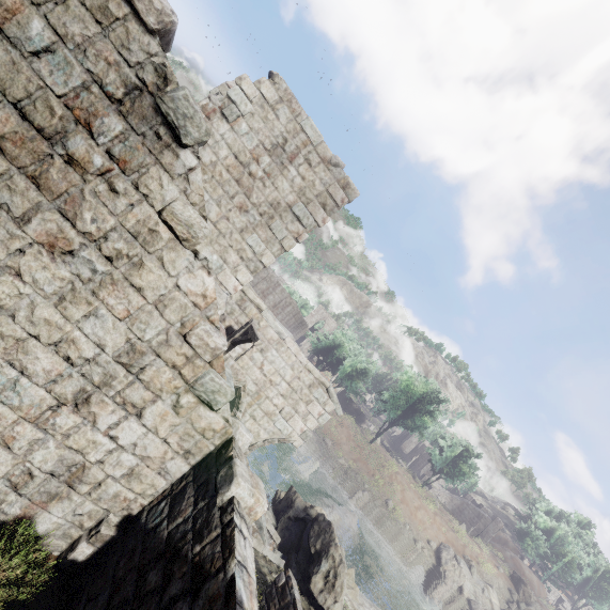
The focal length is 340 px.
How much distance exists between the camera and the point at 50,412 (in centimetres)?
528

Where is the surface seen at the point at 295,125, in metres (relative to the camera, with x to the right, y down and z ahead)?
(-0.27, -5.27, 9.80)

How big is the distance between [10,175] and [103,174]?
1.01 metres

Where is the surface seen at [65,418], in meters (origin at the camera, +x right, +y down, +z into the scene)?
(-3.60, 1.69, 5.37)

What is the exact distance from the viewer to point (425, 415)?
43.5 m

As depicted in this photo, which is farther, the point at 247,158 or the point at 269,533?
the point at 269,533

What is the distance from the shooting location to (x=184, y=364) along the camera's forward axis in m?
5.73

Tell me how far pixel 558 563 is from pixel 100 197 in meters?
85.0

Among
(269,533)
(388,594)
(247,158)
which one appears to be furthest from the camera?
(388,594)

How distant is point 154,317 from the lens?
537cm

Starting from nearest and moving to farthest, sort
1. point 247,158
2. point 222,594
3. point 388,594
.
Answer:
point 222,594 < point 247,158 < point 388,594

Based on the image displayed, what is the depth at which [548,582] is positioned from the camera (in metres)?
65.6

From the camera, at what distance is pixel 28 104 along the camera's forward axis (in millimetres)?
4201

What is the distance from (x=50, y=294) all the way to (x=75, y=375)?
1.26 metres

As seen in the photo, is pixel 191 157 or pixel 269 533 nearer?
pixel 191 157

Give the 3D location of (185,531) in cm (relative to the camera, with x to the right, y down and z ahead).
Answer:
(-173, 328, 518)

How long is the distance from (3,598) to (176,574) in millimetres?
2442

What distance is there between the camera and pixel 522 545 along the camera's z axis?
72.7 m

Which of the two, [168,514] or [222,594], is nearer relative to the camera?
[222,594]

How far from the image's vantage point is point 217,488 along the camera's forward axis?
5.39 metres

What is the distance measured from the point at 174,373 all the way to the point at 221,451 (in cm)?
166

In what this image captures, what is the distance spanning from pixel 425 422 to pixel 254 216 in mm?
45757

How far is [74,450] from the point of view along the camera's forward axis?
5551 mm
